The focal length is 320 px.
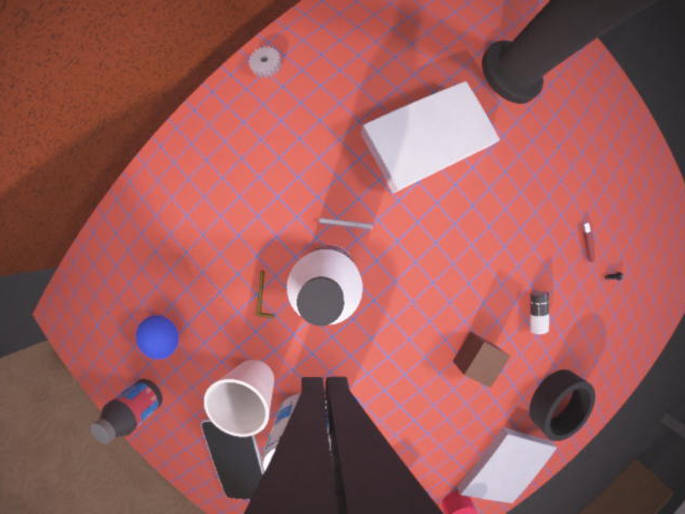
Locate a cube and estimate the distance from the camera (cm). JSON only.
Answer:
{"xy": [481, 360], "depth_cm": 33.8}

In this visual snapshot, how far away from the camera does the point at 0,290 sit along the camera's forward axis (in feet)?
3.683

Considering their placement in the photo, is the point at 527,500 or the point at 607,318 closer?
the point at 607,318

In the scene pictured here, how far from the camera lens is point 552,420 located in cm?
38.9

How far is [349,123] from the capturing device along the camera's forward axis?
361 mm

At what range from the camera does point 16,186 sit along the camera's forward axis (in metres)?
0.287

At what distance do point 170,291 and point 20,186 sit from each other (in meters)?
0.296

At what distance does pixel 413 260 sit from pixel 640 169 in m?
0.440

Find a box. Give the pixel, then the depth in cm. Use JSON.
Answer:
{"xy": [428, 135], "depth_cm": 32.8}

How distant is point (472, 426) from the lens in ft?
1.285

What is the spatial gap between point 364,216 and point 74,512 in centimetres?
68.9

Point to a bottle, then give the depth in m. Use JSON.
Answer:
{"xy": [323, 291], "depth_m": 0.199}

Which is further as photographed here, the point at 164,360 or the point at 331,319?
the point at 164,360

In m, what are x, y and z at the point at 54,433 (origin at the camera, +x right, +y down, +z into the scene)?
(-0.538, 0.345, 0.375)

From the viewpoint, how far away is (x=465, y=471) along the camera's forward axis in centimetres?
39.8

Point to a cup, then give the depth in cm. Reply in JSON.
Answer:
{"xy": [241, 401], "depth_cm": 35.9}

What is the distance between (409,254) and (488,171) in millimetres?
145

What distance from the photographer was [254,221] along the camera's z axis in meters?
0.369

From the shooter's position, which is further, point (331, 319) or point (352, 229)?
point (352, 229)

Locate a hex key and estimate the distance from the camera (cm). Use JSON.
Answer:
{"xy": [260, 298], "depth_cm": 37.1}

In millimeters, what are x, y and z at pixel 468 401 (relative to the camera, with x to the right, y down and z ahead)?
(174, 191, 388)

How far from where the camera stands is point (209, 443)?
1.258 feet

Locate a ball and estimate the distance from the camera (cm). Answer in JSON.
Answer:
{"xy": [156, 336], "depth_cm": 32.7}
